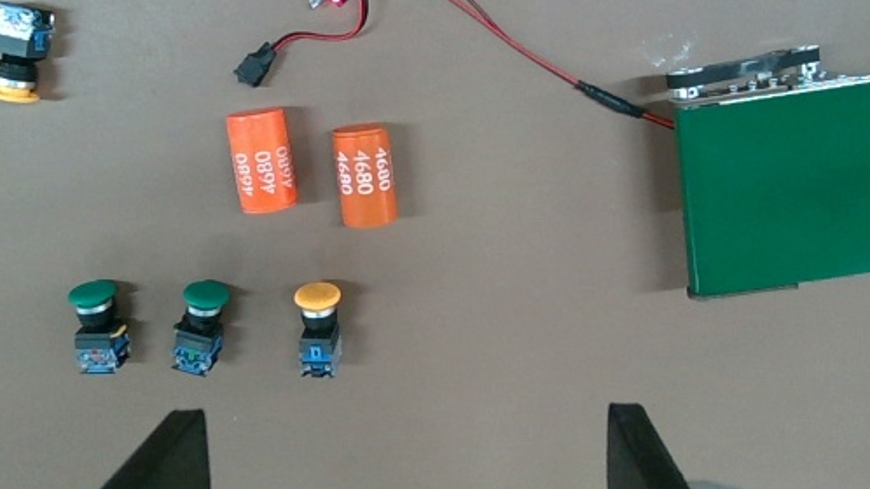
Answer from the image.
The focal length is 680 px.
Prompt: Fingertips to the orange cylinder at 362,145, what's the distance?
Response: 38.8 cm

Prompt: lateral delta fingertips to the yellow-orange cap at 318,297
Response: 10.7 cm left

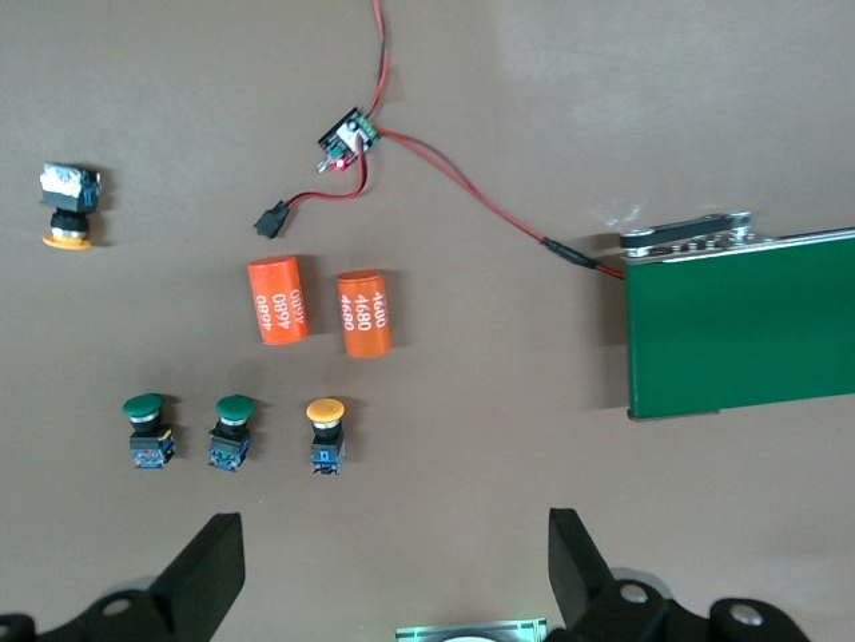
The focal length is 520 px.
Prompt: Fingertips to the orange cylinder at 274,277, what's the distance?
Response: 36.8 cm

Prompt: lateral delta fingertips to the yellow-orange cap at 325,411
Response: 10.2 cm left

